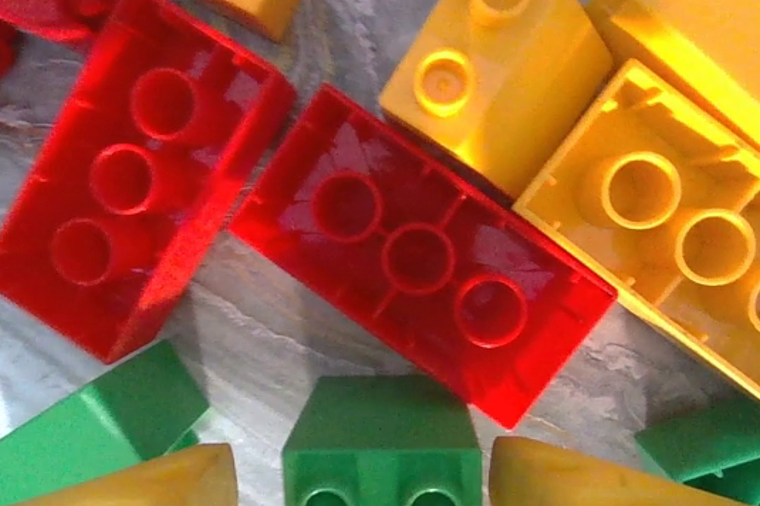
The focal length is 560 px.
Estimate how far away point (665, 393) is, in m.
0.119
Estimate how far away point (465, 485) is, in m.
0.087
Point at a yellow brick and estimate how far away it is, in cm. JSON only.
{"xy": [506, 61], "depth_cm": 8.7}
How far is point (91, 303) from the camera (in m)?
0.107
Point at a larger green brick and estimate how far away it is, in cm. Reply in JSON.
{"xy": [382, 459], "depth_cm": 8.7}
